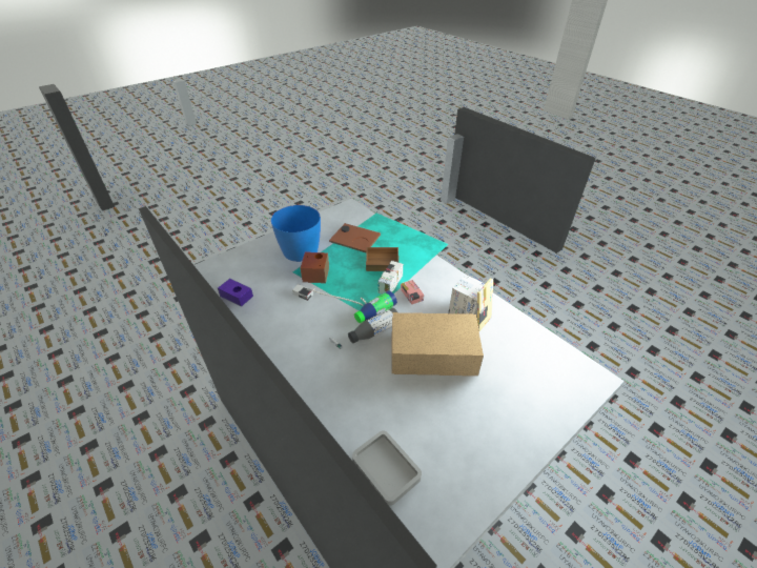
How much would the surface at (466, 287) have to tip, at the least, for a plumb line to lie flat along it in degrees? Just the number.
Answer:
89
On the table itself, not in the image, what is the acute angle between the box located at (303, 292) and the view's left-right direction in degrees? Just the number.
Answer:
30
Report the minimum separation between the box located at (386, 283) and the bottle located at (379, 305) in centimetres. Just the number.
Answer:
1.4
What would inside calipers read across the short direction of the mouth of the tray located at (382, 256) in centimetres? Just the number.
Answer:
8.3
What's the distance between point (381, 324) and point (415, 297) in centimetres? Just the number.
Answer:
14.9
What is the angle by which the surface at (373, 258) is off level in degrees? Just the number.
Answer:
1
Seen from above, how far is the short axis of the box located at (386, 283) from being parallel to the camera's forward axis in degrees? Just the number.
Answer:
66
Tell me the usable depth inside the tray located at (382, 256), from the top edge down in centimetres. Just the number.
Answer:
2.1
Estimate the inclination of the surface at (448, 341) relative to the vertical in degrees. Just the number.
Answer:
90
